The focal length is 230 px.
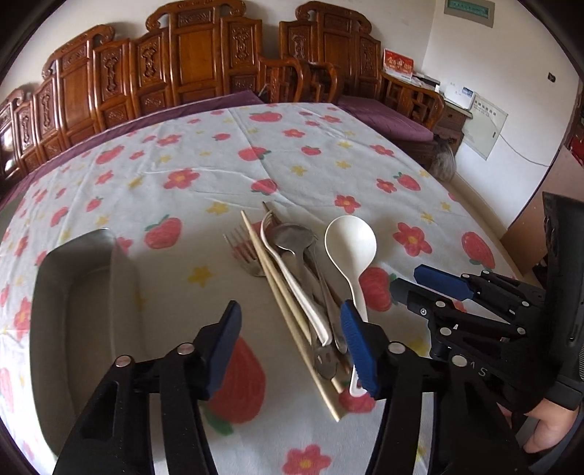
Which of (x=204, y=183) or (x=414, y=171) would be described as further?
(x=414, y=171)

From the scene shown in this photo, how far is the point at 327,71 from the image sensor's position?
2.139 ft

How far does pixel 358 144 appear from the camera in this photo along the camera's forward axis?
0.41 metres

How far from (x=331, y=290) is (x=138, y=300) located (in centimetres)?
18.2

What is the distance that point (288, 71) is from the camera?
0.64m

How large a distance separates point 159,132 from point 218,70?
29.98 inches

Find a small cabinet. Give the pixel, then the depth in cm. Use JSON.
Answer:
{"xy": [453, 113], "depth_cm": 97.7}

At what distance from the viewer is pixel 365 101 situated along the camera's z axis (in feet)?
3.44

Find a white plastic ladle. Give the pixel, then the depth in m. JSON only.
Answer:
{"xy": [350, 244], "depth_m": 0.225}

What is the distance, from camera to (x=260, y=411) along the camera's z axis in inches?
5.30

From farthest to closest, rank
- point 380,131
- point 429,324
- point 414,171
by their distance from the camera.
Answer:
point 380,131 → point 414,171 → point 429,324

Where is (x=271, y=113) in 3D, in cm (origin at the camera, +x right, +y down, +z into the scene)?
(-5.1, -33.4, 48.0)

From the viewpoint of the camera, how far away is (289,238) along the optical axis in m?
0.22

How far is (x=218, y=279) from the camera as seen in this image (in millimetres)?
201

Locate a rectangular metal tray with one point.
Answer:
[84,314]

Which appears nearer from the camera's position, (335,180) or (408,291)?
(408,291)

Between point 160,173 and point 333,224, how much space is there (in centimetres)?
27.9

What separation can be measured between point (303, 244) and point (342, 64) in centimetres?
138.1

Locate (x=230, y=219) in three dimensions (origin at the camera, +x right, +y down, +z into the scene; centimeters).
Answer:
(-7.0, -3.3, 24.8)

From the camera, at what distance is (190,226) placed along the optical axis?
236 mm
